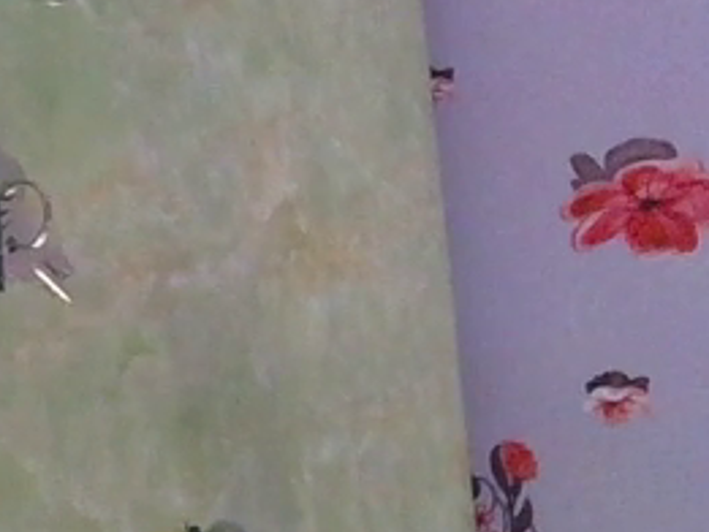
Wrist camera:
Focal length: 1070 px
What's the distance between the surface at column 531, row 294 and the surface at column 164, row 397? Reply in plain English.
Somewhere around 46.9 cm.
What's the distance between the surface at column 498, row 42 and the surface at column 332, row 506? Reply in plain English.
Somewhere around 44.3 cm.
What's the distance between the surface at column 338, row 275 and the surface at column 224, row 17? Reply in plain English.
Somewhere around 15.7 cm.
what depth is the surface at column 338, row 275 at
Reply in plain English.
56.3 cm from the camera.
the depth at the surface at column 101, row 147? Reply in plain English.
About 36.1 cm.
